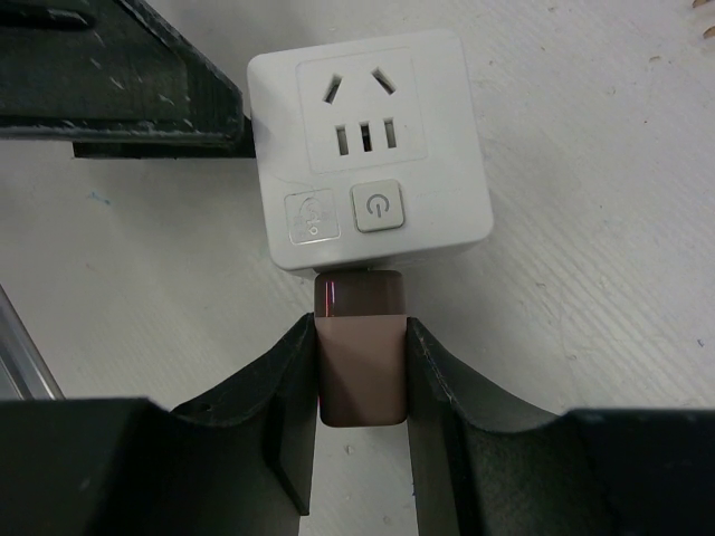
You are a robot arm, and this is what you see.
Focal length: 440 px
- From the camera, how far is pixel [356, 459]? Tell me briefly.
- 0.19 metres, roughly.
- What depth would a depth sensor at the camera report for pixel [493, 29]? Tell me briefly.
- Maybe 0.18 metres.
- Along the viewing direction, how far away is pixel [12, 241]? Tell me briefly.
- I'd estimate 0.25 metres.
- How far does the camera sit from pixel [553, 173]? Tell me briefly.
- 0.17 metres.
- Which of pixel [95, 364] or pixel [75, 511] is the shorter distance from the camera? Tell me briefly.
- Pixel [75, 511] is nearer the lens.
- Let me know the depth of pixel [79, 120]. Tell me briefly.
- It's roughly 0.09 metres from the lens.
